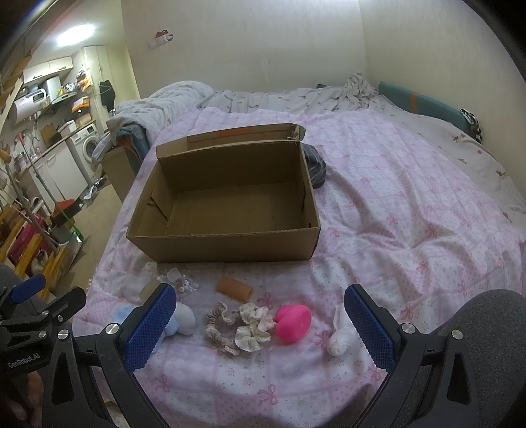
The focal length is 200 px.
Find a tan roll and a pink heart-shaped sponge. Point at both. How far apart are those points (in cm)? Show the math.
Tan roll: pixel (234, 288), depth ≈ 27.3 cm
Pink heart-shaped sponge: pixel (294, 321), depth ≈ 20.5 cm
Gap across the image ≈ 7.6 cm
Depth gap = 27.3 - 20.5 = 6.8 cm
Total distance = √(gap across the image² + depth gap²) = √(7.6² + 6.8²) = 10.2 cm
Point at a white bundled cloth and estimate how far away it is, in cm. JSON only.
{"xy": [338, 339], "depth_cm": 19.6}
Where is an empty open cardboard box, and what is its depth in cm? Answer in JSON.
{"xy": [227, 247], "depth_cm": 27.3}
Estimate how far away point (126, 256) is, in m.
0.337
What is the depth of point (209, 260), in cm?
31.4
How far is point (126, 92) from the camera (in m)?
2.324
